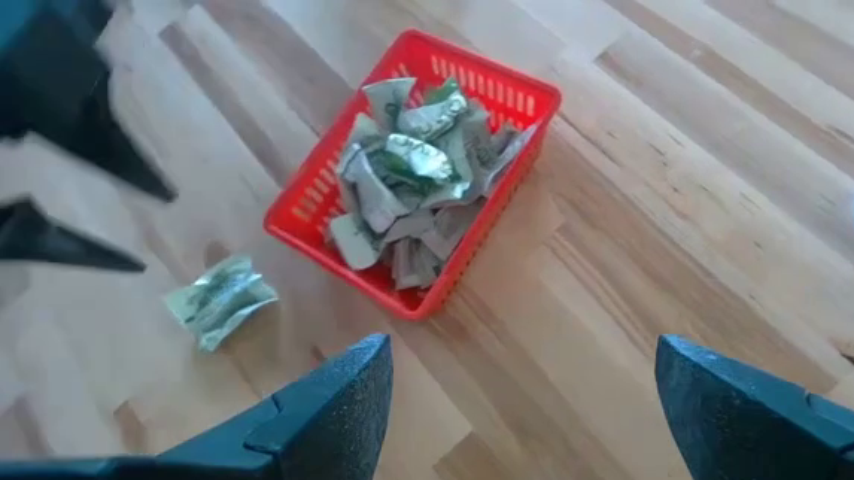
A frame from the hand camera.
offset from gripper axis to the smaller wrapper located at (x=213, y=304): left: 19.3 cm, then down: 7.9 cm
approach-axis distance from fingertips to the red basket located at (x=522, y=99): 21.2 cm
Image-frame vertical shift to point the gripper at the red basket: up
